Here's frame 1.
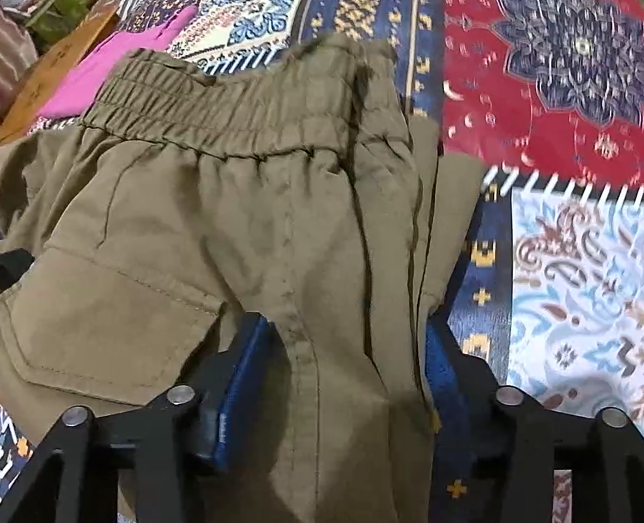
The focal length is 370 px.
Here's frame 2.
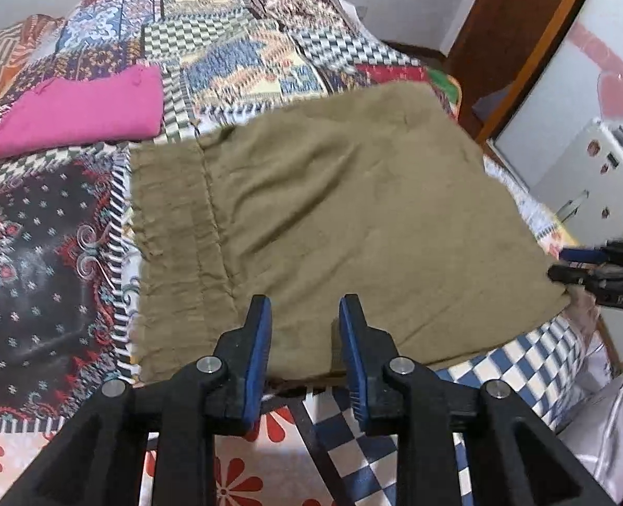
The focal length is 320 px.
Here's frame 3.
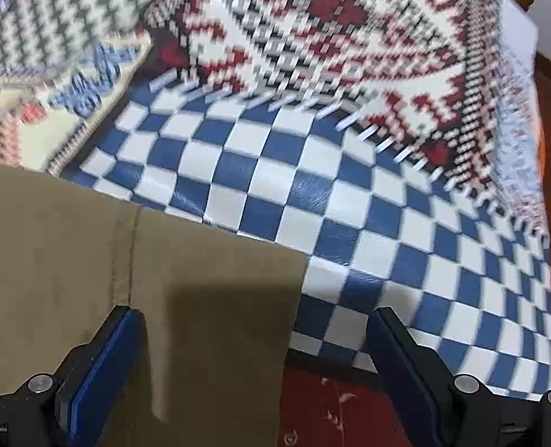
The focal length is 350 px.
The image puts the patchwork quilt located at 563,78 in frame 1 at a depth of 15.9 cm.
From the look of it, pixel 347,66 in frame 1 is 15.7 cm from the camera.
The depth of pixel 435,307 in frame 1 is 12.3 cm.
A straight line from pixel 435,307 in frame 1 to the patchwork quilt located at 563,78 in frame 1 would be 15.8 cm long.
